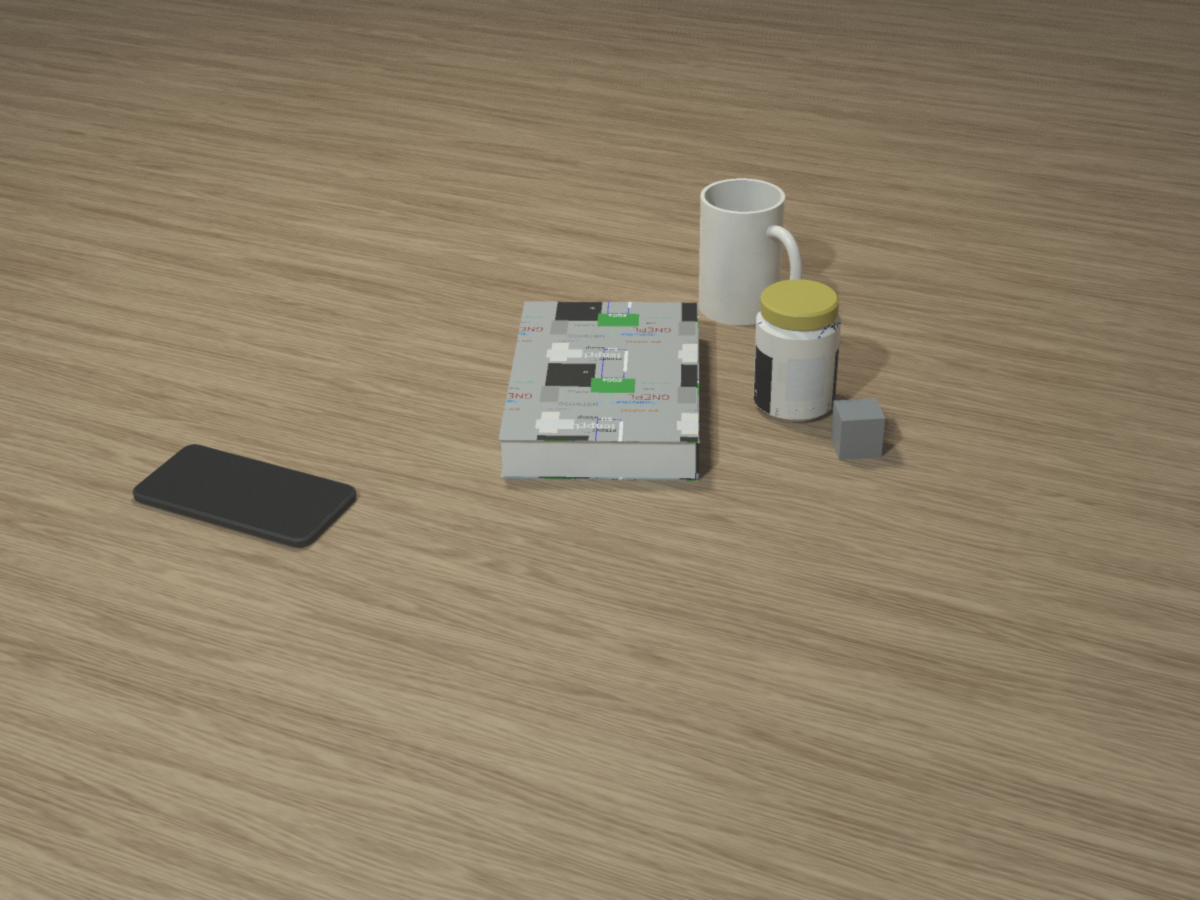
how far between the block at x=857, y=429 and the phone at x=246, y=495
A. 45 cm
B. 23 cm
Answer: A
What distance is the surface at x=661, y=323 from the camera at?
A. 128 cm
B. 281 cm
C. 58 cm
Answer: A
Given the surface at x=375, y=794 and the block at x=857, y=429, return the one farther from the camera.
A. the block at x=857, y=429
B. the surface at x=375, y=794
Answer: A
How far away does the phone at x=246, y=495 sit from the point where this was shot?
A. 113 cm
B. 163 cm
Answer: A
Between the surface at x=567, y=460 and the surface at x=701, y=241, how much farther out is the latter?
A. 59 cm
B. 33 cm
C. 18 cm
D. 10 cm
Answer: C
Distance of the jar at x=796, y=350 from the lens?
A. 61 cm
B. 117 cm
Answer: B
